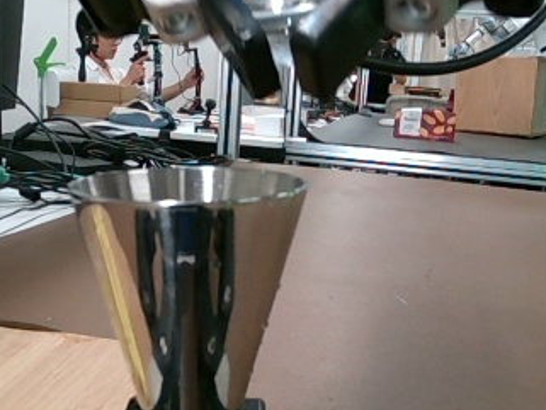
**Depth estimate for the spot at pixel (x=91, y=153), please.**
~1.18 metres

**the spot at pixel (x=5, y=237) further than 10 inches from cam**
yes

